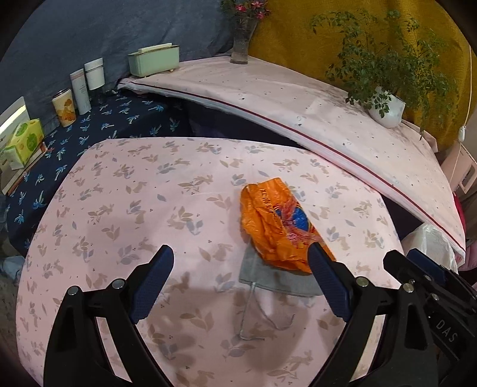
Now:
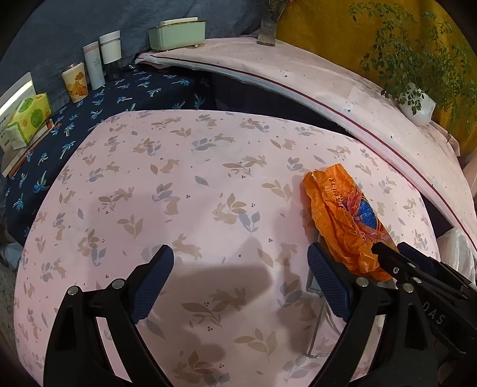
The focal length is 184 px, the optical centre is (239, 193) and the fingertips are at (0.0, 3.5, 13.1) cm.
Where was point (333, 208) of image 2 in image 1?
[263, 213]
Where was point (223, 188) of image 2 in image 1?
[176, 203]
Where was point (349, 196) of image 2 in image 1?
[285, 205]
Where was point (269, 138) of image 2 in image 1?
[219, 159]
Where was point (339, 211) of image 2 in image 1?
[269, 216]
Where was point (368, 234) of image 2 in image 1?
[300, 236]
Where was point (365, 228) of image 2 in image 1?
[297, 230]
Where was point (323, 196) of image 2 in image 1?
[254, 204]
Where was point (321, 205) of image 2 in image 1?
[252, 211]
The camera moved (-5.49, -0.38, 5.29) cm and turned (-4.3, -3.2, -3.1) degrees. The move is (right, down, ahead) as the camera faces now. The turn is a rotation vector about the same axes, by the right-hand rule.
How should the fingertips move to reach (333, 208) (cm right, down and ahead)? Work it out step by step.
In image 1: (263, 213)
Lens distortion: too large to triangulate
Estimated depth ≈ 16.3 cm
Right of the camera ≈ 9.2 cm
Down from the camera ≈ 1.5 cm
Offset = (right, down, depth) − fingertips = (9.2, 1.5, 16.3) − (0.0, 3.5, 13.1) = (9.2, -2.0, 3.2) cm
If I closed now, would that point be between the fingertips? no
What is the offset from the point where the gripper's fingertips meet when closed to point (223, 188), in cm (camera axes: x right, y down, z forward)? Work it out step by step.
In image 1: (176, 203)
Lens distortion: too large to triangulate
Estimated depth ≈ 19.2 cm
Right of the camera = (x − centre x) × depth ÷ focal length = (223 − 239) × 19.2 ÷ 184 = -1.7 cm
Down from the camera = (y − centre y) × depth ÷ focal length = (188 − 193) × 19.2 ÷ 184 = -0.5 cm
Offset = (right, down, depth) − fingertips = (-1.7, -0.5, 19.2) − (0.0, 3.5, 13.1) = (-1.7, -4.0, 6.1) cm
If I closed now, would that point be between the fingertips? no
